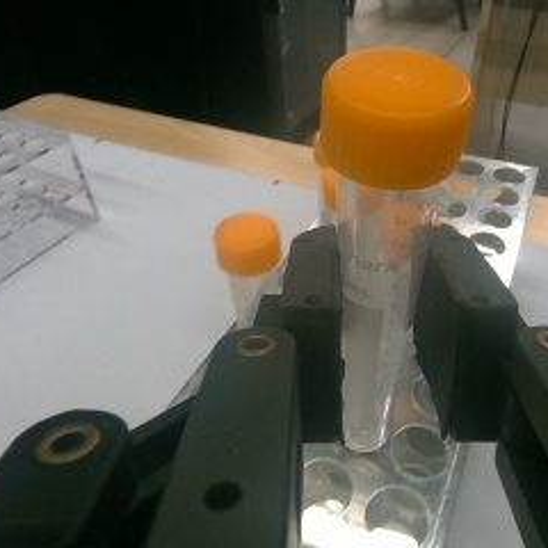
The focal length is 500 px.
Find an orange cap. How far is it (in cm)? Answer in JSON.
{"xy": [398, 97], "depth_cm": 5.8}
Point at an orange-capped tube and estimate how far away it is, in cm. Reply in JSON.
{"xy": [247, 234], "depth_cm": 15.7}
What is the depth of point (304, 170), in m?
0.48
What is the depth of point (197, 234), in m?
0.37
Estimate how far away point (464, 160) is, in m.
0.30
